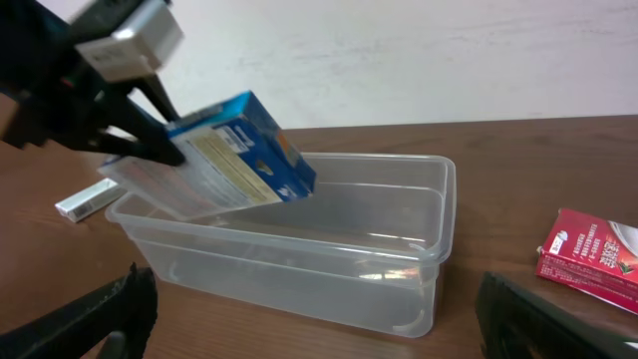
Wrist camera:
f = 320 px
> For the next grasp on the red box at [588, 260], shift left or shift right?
right
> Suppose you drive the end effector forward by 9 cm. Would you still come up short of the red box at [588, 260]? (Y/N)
Y
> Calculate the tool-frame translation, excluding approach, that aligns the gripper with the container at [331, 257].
1.0 cm right / 7.1 cm down
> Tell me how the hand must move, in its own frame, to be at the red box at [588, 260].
20.8 cm right / 8.9 cm down / 12.7 cm forward
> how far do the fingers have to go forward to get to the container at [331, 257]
10.8 cm
